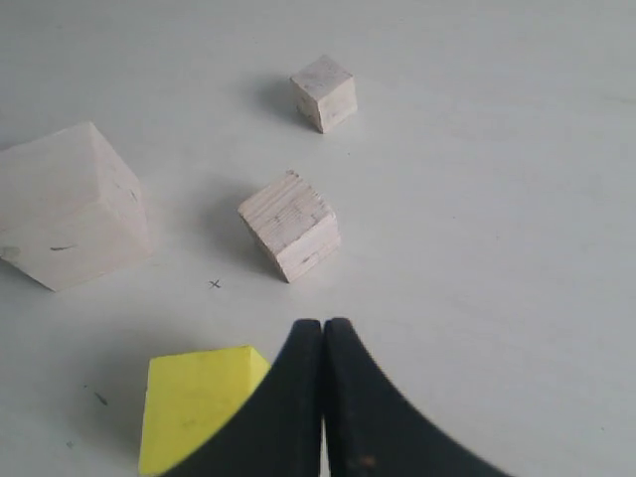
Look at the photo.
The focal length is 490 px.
How far laterally do the gripper fingers have to travel to be aligned with the large pale cube @ (68, 205)? Round it. Tell me briefly.
Answer:
From here, 6 inches left.
Is the tool tip left of the yellow cube @ (195, 405)?
Answer:
No
In the wrist cam, what up/down offset separates the end effector's pointing axis from the yellow cube @ (195, 405)? Round it. Tell me briefly.
Answer:
Just 4 inches down.
What move do the gripper fingers need, in their own frame, to reach the small pale cube @ (324, 91)? Round it. Answer in a sentence.
Answer:
Move 0 inches right, 1 inch up and 12 inches forward.
how far is the large pale cube @ (68, 205) in front of gripper along the direction its pointing
Round it. Tell me briefly.
Answer:
Approximately 8 inches.
What's the distance between the gripper's fingertips and the medium pale cube @ (290, 225)? Round it. Answer in a sentence.
Answer:
Distance is 8 inches.
